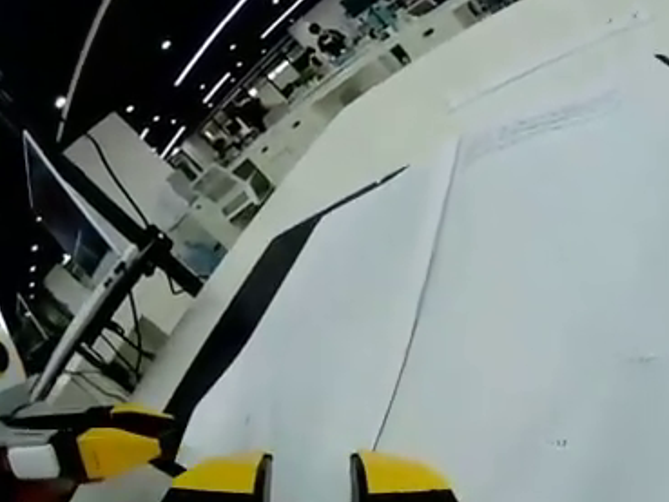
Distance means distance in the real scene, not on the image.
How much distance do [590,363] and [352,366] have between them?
11.7cm

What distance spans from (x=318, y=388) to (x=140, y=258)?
424mm

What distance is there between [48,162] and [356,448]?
0.531 m

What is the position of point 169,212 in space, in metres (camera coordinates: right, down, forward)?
(-1.907, -0.477, 4.178)

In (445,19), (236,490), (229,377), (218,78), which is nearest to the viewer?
(236,490)

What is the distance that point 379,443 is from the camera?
135mm

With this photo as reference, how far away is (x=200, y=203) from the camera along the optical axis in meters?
3.432

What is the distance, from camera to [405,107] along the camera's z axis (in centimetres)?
56.9

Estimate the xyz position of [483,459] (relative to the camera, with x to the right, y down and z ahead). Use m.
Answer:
(0.048, 0.063, 0.100)

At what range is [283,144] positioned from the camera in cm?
273.2

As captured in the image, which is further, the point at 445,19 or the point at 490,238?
the point at 445,19

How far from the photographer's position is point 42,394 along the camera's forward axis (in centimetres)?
35.7

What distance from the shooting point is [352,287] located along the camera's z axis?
25.4 cm

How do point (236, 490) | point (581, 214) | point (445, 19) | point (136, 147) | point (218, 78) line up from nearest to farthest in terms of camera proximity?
point (236, 490) → point (581, 214) → point (445, 19) → point (136, 147) → point (218, 78)

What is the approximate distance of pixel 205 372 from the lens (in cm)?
33.6

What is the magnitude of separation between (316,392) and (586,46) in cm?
40.9

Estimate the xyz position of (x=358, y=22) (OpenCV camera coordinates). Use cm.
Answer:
(38.8, -321.6, 470.3)

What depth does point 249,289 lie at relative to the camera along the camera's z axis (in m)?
0.425

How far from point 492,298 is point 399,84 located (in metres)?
0.742

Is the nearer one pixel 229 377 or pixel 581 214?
pixel 581 214

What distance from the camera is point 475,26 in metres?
0.765

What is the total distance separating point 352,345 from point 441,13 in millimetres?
2328

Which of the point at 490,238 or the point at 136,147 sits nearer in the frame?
the point at 490,238
